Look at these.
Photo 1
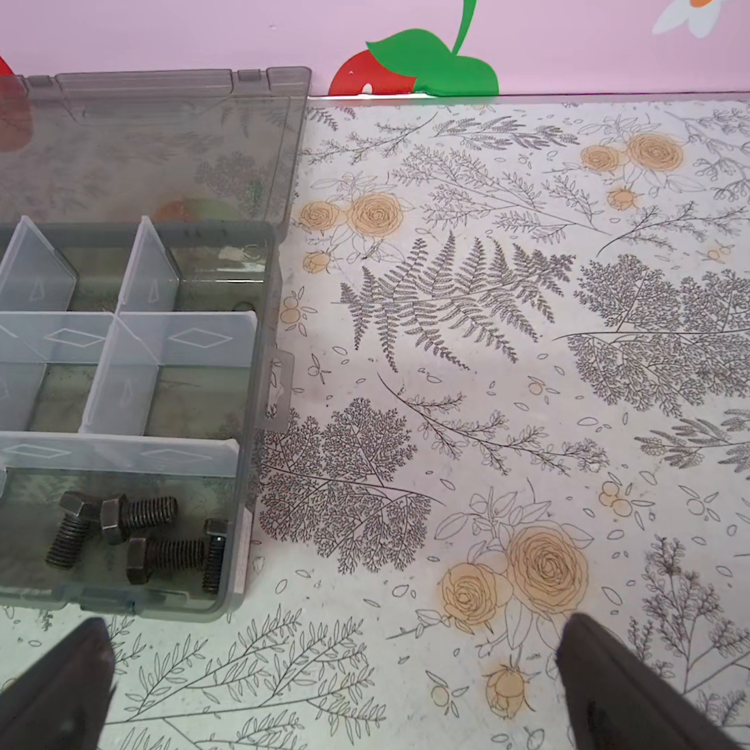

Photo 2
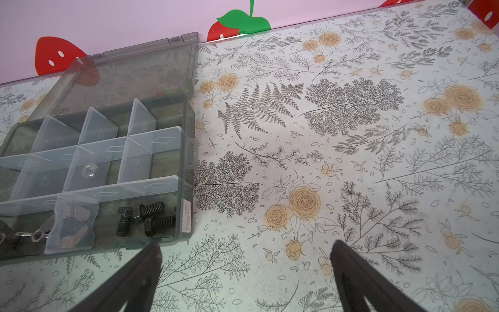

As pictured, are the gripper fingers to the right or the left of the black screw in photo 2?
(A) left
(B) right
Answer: (B)
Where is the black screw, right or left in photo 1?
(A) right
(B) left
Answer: (B)
